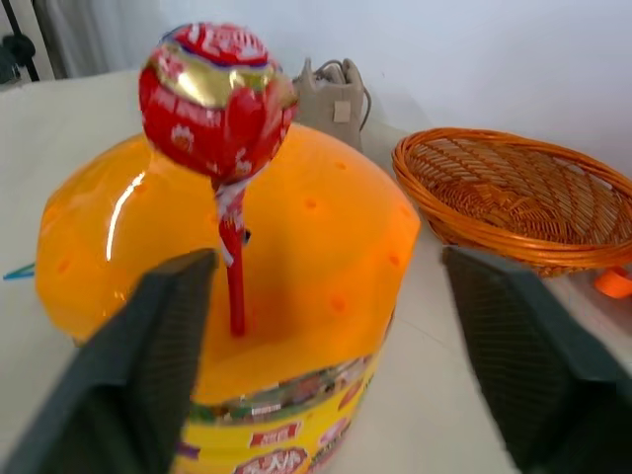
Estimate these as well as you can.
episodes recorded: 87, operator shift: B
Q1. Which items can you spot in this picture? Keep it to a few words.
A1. Lollipop, orange-topped container, wicker basket, greyish object, gripper fingers

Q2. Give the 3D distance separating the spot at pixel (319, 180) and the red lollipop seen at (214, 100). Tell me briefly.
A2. 8.2 centimetres

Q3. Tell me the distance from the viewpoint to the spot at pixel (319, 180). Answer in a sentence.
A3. The spot at pixel (319, 180) sits about 14.9 centimetres away.

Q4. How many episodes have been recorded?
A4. 87 episodes have been recorded.

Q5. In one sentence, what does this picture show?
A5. A red-wrapped lollipop is upright in front of a colourful container with a shiny orange top, with a wicker basket behind it on a pale table and two dark, blurry gripper fingers in the foreground.

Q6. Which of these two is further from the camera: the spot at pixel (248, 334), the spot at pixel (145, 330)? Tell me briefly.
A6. Farther: the spot at pixel (248, 334)

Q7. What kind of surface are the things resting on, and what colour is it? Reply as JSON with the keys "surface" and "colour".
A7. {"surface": "flat tabletop", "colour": "off-white"}

